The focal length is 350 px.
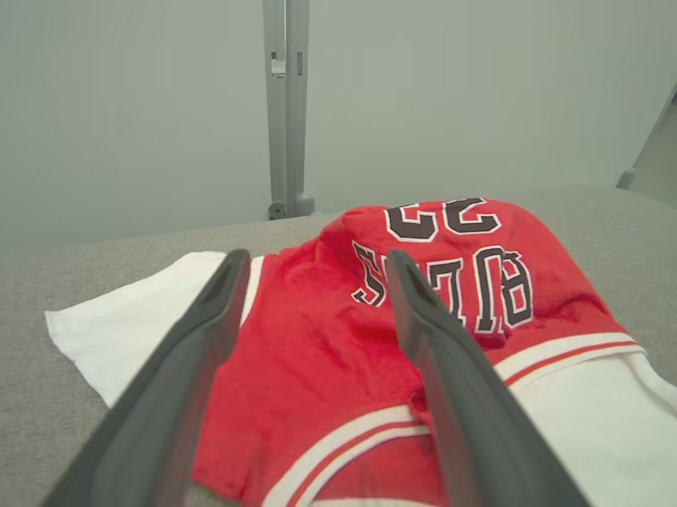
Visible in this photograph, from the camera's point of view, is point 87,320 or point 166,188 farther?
point 166,188

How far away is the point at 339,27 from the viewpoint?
0.530 m

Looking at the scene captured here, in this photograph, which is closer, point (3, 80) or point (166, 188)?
point (3, 80)

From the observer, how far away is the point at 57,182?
0.492 meters

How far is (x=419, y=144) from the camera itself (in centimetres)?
71.6

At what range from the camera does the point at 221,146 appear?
0.578 metres

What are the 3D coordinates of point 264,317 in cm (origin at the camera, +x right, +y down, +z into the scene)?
(-4.6, 4.0, 21.2)

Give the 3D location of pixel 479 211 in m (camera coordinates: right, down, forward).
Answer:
(0.102, -0.031, 0.260)

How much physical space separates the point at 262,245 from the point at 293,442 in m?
0.185

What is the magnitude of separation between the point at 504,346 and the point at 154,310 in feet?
0.720

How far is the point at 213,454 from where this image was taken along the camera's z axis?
6.08 inches

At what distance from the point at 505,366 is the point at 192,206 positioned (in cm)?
57.6

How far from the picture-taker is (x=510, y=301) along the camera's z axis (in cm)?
22.4

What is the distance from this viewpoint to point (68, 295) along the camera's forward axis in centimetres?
23.5

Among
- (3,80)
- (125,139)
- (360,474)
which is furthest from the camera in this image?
(125,139)

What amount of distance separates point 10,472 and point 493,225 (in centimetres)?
30.8

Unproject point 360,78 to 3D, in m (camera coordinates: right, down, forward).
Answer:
(0.038, -0.305, 0.594)

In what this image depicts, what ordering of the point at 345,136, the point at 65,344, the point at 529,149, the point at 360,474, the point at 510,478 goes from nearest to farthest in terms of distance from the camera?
the point at 510,478
the point at 360,474
the point at 65,344
the point at 345,136
the point at 529,149

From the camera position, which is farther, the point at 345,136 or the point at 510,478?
the point at 345,136

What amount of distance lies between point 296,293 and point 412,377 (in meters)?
0.089

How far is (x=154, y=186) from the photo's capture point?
564mm

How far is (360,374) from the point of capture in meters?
0.193

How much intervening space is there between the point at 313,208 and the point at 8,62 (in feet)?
1.735
